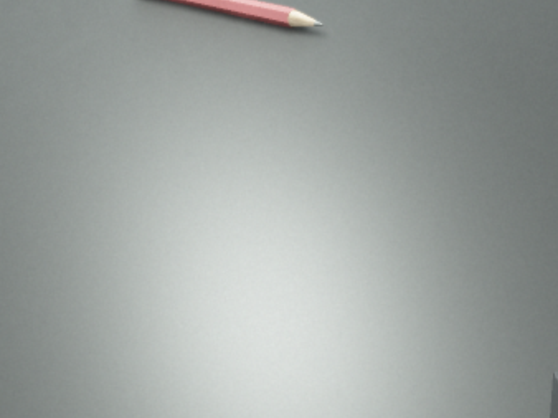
Query: Let me know the depth of the pencil at (223, 4).
(A) 46.8 cm
(B) 92.3 cm
Result: A
Query: Let me know the depth of the spot at pixel (126, 303).
(A) 29.6 cm
(B) 17.2 cm
Result: A
Query: Let me know the depth of the spot at pixel (339, 68).
(A) 6.0 cm
(B) 21.3 cm
(C) 11.3 cm
(D) 40.0 cm
Result: D
Query: Let me know the depth of the spot at pixel (108, 314).
(A) 29.3 cm
(B) 15.2 cm
(C) 56.6 cm
(D) 7.9 cm
Result: A
Query: Let me know the depth of the spot at pixel (223, 293).
(A) 9.7 cm
(B) 20.1 cm
(C) 29.0 cm
(D) 14.0 cm
Result: C
Query: Give an estimate of the distance between the spot at pixel (339, 68) and the pencil at (223, 4).
(A) 4.7 cm
(B) 9.8 cm
(C) 42.2 cm
(D) 20.3 cm
Result: B
